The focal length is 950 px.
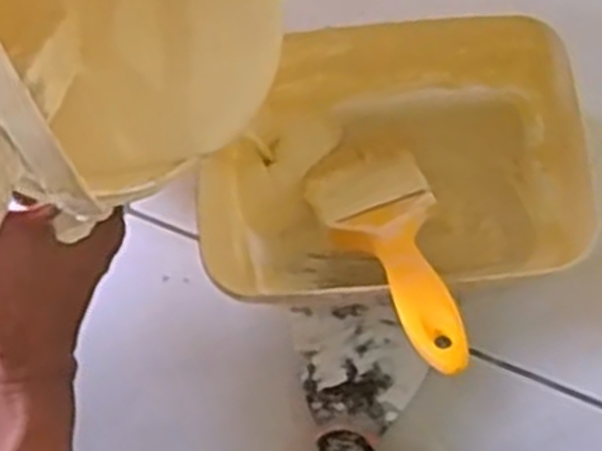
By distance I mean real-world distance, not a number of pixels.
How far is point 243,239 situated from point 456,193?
126 mm

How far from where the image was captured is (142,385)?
54.9 cm

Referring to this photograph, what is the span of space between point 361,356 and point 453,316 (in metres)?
0.14

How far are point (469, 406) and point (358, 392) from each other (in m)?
0.06

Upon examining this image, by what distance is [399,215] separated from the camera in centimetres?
48.1

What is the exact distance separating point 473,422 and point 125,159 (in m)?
0.25

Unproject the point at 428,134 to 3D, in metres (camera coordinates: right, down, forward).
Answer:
(0.075, -0.054, 0.555)

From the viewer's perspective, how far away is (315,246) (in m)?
0.55

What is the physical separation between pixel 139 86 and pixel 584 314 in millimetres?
281

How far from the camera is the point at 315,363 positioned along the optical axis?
537 mm

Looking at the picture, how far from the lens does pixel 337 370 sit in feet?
1.75

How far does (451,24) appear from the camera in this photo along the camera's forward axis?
1.605ft

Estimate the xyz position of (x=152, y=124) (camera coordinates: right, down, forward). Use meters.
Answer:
(-0.063, -0.043, 0.411)

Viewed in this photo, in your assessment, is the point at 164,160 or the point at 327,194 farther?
the point at 327,194

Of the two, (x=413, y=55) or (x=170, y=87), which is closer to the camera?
(x=170, y=87)

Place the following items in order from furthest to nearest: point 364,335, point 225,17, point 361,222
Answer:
point 364,335 > point 361,222 > point 225,17

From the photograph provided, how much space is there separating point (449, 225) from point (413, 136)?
0.06 metres

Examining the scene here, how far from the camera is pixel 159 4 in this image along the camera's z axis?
0.42m

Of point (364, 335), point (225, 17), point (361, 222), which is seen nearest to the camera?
point (225, 17)

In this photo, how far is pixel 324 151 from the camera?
0.56 m

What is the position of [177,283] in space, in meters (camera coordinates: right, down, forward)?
(-0.070, 0.033, 0.559)

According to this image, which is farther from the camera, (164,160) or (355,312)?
(355,312)

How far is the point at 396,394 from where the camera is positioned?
1.728 feet
